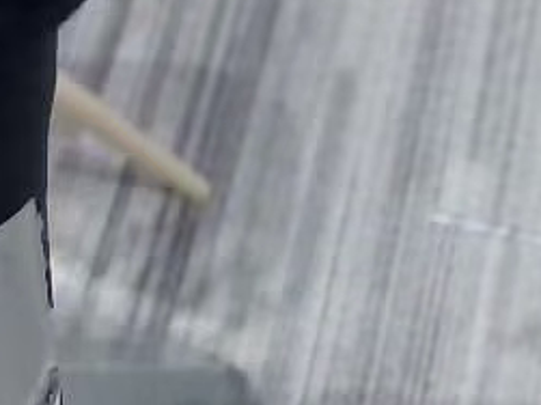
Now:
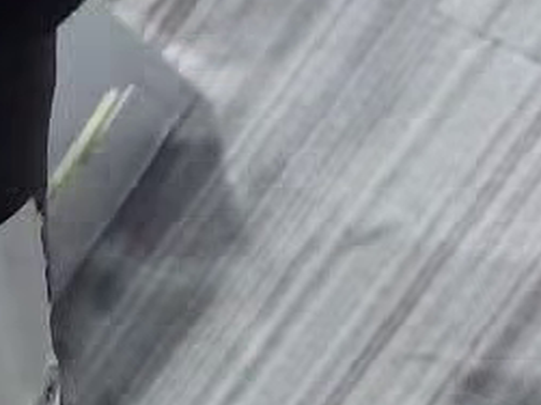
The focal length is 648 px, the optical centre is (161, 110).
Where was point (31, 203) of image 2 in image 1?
on the gripper
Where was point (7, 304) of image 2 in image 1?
on the gripper
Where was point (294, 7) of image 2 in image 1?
[290, 243]
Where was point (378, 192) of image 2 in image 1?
out of view
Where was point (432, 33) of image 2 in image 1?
[445, 238]
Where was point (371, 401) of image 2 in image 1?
out of view
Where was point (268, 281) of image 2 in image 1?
out of view
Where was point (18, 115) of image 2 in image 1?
on the gripper
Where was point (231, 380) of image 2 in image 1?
out of view
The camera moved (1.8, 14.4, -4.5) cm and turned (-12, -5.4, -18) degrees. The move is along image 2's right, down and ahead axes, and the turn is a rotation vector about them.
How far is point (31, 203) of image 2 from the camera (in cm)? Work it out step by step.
Same point in image 1: it moves with the camera, so can't triangulate
Depth by eye ≈ 6.3 cm
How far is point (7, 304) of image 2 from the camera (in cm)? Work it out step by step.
Same point in image 1: it moves with the camera, so can't triangulate
Depth by eye ≈ 6.3 cm
